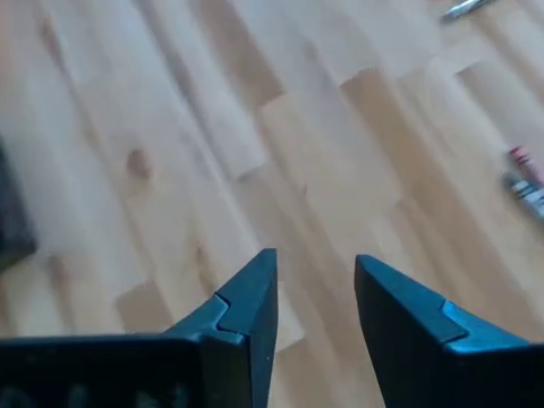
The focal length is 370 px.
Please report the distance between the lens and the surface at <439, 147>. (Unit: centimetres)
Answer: 30.4cm
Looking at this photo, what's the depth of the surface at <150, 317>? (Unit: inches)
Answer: 12.2in
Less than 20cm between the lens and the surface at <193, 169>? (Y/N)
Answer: N
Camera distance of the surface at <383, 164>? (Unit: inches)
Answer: 12.1in
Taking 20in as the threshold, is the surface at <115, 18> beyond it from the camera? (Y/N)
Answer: N
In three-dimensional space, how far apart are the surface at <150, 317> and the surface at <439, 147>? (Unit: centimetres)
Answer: 28.2cm
